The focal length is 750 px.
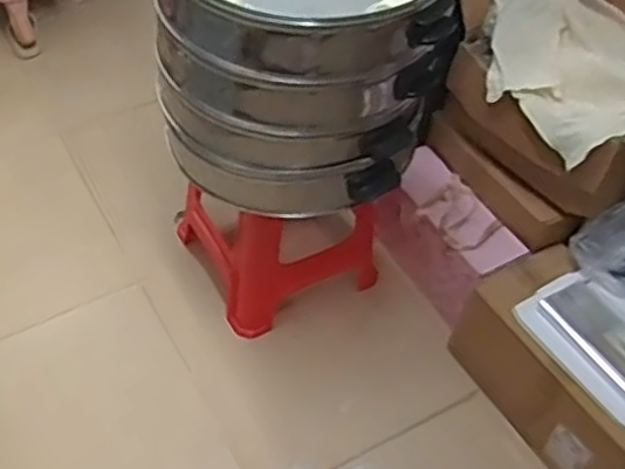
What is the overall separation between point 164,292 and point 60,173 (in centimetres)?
53.1

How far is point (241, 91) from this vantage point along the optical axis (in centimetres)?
124.2

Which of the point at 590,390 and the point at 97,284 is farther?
the point at 97,284

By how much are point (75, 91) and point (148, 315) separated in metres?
0.936

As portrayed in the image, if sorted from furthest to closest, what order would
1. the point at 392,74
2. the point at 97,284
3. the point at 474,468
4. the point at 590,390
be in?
the point at 97,284 > the point at 474,468 > the point at 590,390 > the point at 392,74

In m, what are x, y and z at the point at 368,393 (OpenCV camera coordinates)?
(0.114, 0.352, 1.756)

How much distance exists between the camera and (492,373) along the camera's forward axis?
5.460ft

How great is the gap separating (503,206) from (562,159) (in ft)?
0.857

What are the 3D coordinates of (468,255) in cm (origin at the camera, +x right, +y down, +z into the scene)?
(32.7, 3.9, 170.1)

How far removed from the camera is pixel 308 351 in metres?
1.790

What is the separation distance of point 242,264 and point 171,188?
49.0cm

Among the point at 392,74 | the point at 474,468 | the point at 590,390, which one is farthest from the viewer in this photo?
the point at 474,468

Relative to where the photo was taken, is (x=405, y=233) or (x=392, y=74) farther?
(x=405, y=233)

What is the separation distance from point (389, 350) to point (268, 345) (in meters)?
0.280

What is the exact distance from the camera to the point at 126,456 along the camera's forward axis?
1463 mm

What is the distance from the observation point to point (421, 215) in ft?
5.744

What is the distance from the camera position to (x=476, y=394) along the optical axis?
1.750 metres

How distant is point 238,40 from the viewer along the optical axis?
1.143m

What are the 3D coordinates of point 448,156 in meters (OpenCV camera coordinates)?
(0.325, -0.199, 1.907)

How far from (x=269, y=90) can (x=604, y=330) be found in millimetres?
801

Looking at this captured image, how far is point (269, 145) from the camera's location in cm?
131.2

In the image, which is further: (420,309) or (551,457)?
(420,309)

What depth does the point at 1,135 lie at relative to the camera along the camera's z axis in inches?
84.63
